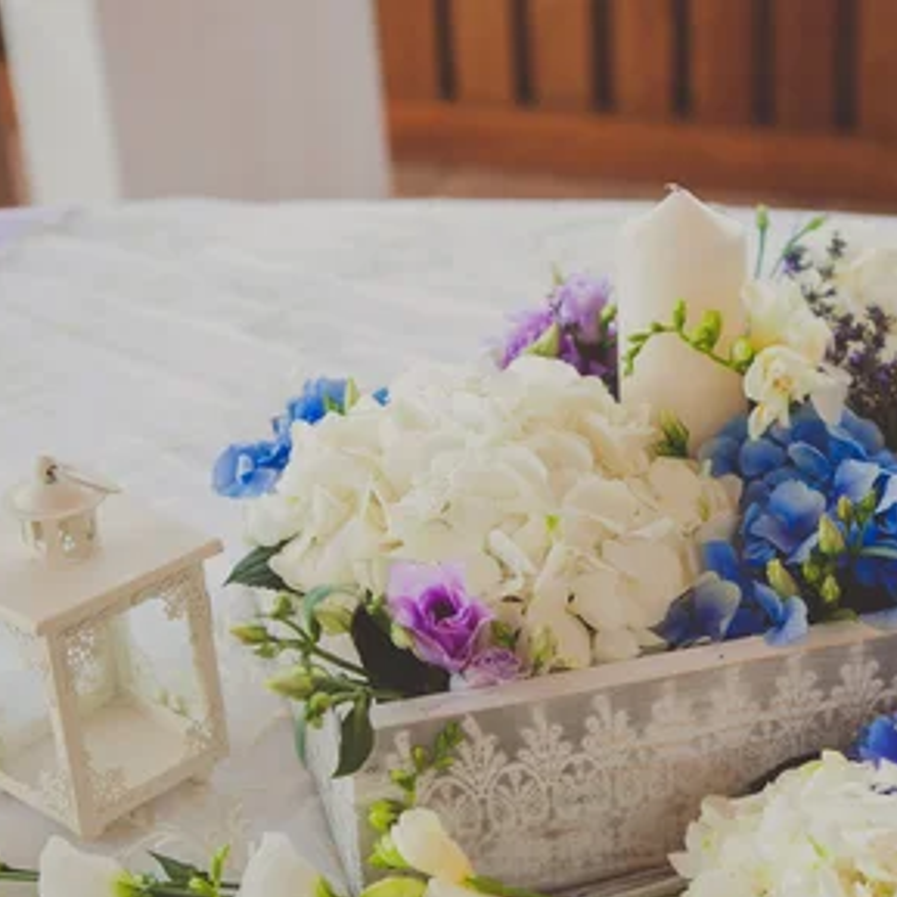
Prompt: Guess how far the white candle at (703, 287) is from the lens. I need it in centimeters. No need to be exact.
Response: 119 cm

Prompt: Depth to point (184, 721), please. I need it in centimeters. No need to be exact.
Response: 123 cm

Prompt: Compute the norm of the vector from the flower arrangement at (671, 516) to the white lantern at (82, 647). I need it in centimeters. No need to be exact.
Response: 23 cm

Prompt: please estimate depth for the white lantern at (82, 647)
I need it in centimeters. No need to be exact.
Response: 117 cm

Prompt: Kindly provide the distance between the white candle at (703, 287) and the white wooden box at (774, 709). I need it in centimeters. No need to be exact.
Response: 17 cm

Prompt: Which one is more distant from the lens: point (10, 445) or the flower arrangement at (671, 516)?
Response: point (10, 445)

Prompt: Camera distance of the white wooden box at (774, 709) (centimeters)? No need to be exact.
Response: 114 cm

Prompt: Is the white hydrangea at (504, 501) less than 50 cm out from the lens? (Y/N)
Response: N

